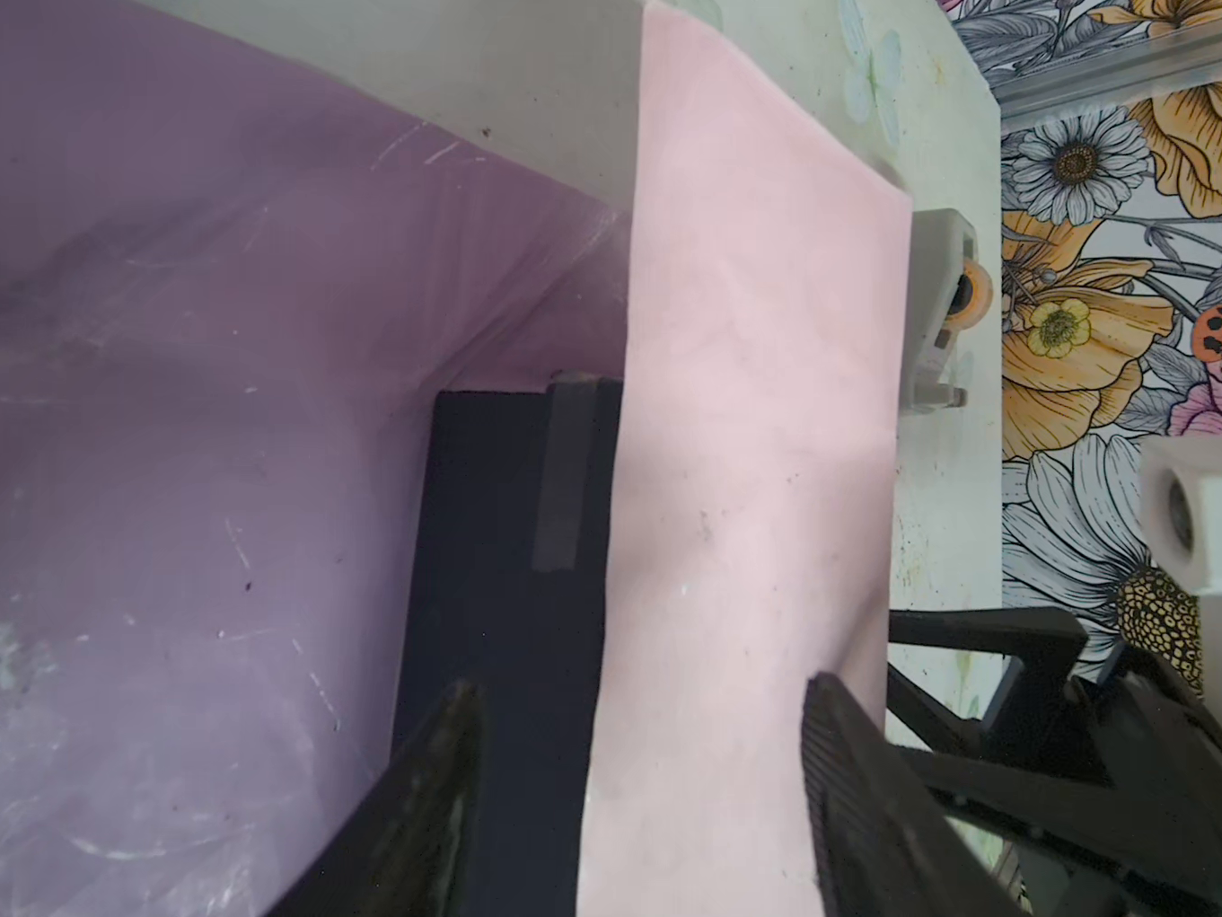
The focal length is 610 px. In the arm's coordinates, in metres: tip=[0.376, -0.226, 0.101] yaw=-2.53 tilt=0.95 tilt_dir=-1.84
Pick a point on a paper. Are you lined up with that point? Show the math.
Paper: at (756, 451)
Going straight down, the gripper lands at: (385, 606)
Offset right in the image ~ 0.046 m
Offset up in the image ~ 0.036 m
Image right, in the arm's axes = (cos(yaw), sin(yaw)) = (cos(-2.53), sin(-2.53)) = (-0.819, -0.574)
Image up, in the arm's axes = (-sin(yaw), cos(yaw)) = (0.574, -0.819)
Move = offset right * image right + offset up * image up = 0.046 * (-0.819, -0.574) + 0.036 * (0.574, -0.819) = (-0.017, -0.056) m
Goal = tip + move = (0.376, -0.226) + (-0.017, -0.056) = (0.359, -0.282) m
Distance to move = sqrt((-0.017)**2 + (-0.056)**2) = 0.059 m
Lined up (within 0.02 m)? 0.059 >= 0.02, so no
